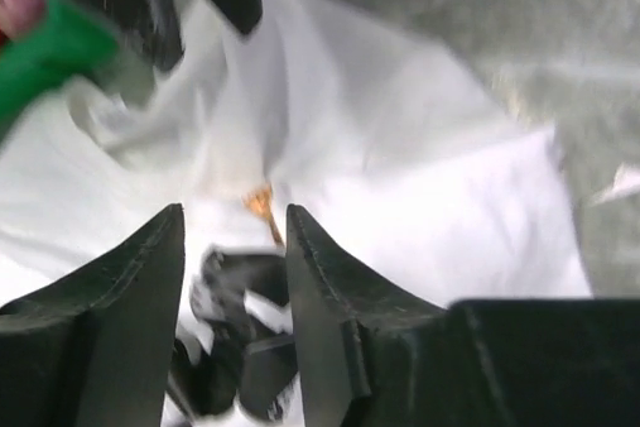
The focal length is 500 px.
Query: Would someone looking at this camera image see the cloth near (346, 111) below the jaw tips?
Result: No.
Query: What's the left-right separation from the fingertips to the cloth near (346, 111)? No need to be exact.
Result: Right 2 in.
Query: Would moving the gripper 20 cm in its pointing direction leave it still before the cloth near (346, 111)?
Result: No.
